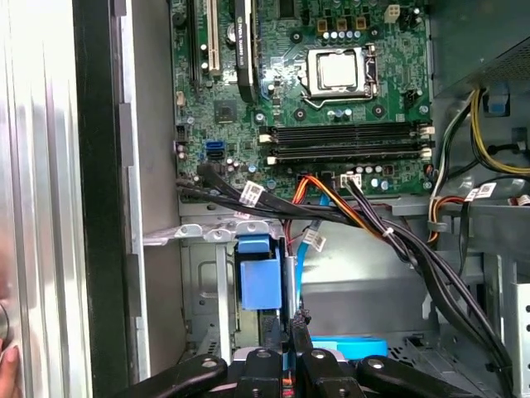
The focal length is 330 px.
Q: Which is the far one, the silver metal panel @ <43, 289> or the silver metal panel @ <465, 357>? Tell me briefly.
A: The silver metal panel @ <43, 289>, by depth.
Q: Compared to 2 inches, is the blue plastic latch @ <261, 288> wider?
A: no
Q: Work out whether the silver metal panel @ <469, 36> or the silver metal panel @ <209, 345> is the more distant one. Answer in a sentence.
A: My answer is the silver metal panel @ <209, 345>.
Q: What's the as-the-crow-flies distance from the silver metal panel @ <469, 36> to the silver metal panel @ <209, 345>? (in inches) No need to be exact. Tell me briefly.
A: Straight line: 14 inches.
